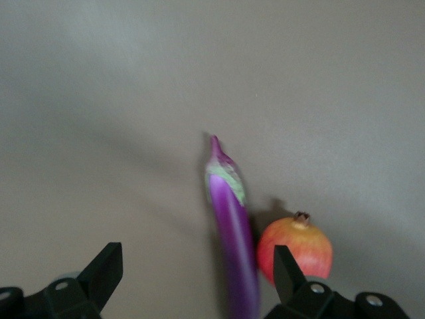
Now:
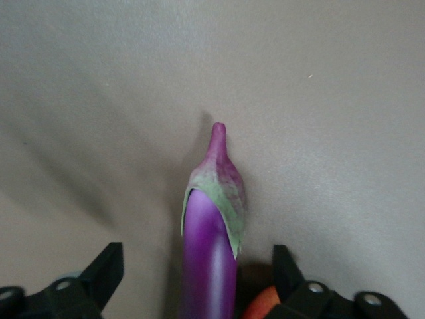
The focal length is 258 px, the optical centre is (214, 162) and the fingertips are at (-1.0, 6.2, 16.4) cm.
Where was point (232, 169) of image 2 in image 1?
[226, 158]
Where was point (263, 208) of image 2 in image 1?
[254, 176]
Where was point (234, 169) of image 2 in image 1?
[228, 158]
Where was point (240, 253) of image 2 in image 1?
[245, 203]
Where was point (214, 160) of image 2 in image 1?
[215, 155]
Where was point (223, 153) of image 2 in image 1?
[219, 151]
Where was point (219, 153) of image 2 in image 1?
[217, 151]
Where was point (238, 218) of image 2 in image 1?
[237, 183]
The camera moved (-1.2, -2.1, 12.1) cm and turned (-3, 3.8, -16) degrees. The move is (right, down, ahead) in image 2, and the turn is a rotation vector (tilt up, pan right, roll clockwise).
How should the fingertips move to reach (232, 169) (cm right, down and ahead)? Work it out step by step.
Same point in image 1: (226, 158)
Lens distortion: small
With the camera's turn undone = (226, 158) rotated by (3, -3.8, 16) degrees = (212, 146)
Parallax in y = 146 − 169 = -23 px
Pixels from centre = 146 − 162 = -16 px
Depth = (focal length × move down − pixels from centre × move ahead) ÷ parallax = (258 × (-2.1) − (-16) × 12.1) ÷ (-23) = (-541.8 − (-193.6)) ÷ (-23) = -348.2 ÷ (-23) = 15.1 cm
Right of the camera = (x − centre x) × depth ÷ focal length = (232 − 214) × 15.1 ÷ 258 = 1.1 cm
Down from the camera = (y − centre y) × depth ÷ focal length = (169 − 162) × 15.1 ÷ 258 = 0.4 cm
Offset = (right, down, depth) − fingertips = (1.1, 0.4, 15.1) − (-1.0, 6.2, 16.4) = (2.1, -5.8, -1.3) cm
Between the fingers? no
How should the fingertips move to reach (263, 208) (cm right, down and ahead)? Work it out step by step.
Same point in image 1: (254, 176)
Lens distortion: small
With the camera's turn undone = (254, 176) rotated by (3, -3.8, 16) degrees = (233, 171)
Parallax in y = 171 − 208 = -37 px
Pixels from centre = 171 − 162 = 9 px
Depth = (focal length × move down − pixels from centre × move ahead) ÷ parallax = (258 × (-2.1) − 9 × 12.1) ÷ (-37) = (-541.8 − 108.9) ÷ (-37) = -650.7 ÷ (-37) = 17.6 cm
Right of the camera = (x − centre x) × depth ÷ focal length = (263 − 214) × 17.6 ÷ 258 = 3.3 cm
Down from the camera = (y − centre y) × depth ÷ focal length = (208 − 162) × 17.6 ÷ 258 = 3.1 cm
Offset = (right, down, depth) − fingertips = (3.3, 3.1, 17.6) − (-1.0, 6.2, 16.4) = (4.3, -3.1, 1.2) cm
Between the fingers? no
